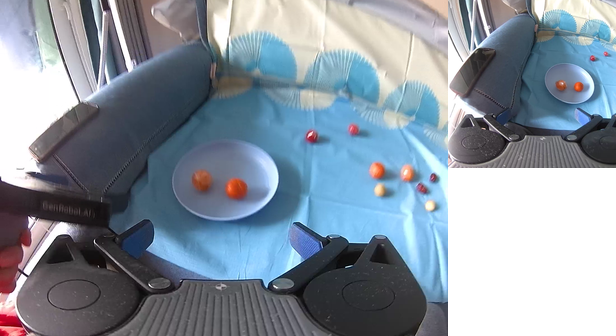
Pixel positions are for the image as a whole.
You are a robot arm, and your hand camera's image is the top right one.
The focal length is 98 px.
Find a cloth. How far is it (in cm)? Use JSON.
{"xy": [553, 52], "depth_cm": 51.8}
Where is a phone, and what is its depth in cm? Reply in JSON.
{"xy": [472, 70], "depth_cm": 19.9}
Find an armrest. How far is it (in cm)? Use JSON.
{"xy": [507, 52], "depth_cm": 29.7}
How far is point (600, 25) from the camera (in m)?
0.531
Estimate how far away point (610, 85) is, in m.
0.383
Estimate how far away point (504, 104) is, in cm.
24.2
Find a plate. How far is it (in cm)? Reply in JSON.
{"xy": [572, 68], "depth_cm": 41.8}
